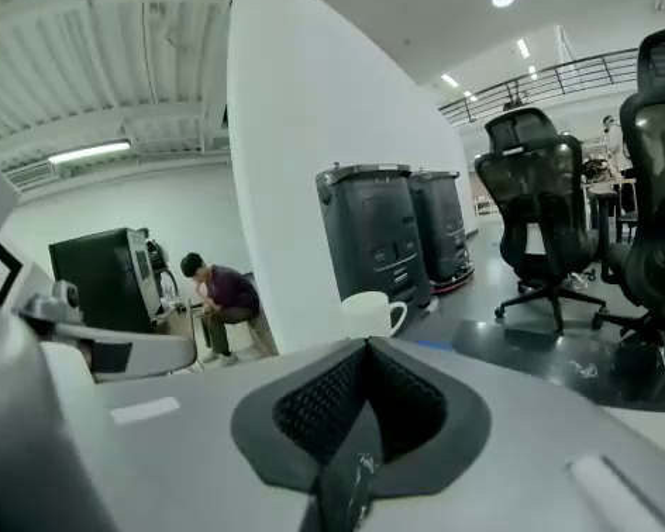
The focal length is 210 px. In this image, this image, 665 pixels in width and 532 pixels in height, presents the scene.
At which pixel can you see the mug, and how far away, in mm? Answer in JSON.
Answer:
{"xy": [371, 315], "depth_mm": 318}

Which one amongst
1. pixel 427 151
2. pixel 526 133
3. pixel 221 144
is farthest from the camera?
pixel 221 144

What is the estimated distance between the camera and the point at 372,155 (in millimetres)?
1441

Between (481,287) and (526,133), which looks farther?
(481,287)

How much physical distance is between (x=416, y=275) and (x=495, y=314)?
0.601 metres

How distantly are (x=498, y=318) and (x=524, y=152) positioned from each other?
968mm

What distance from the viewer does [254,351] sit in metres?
2.159

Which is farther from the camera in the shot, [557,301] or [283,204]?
[557,301]

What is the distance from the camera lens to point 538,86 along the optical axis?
7.373 feet

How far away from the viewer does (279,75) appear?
23.19 inches

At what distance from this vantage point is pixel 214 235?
3.595 m

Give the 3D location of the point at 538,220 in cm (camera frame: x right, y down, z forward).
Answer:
(93.7, -18.4, 68.0)

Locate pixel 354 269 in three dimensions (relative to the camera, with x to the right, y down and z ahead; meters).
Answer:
(0.107, 0.019, 1.062)

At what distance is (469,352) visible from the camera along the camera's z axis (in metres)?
0.268

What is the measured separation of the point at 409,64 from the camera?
3911mm

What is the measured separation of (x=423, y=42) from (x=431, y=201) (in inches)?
211.89

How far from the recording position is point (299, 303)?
72.6 centimetres

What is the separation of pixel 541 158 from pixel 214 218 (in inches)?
166.94
